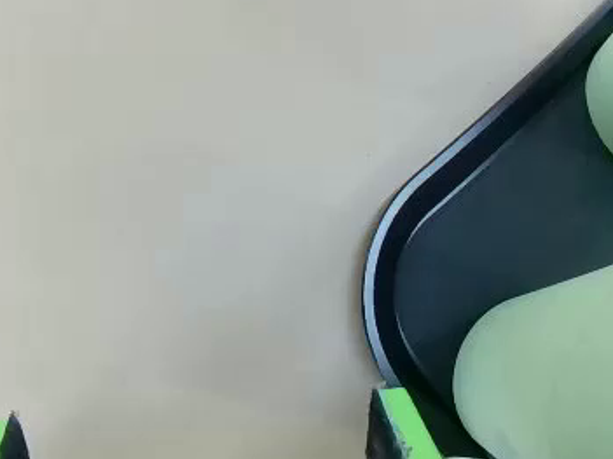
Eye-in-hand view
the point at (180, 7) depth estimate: 26.0 cm
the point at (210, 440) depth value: 23.3 cm
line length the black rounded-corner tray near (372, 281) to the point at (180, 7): 14.2 cm
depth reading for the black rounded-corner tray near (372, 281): 24.2 cm
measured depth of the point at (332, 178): 25.1 cm
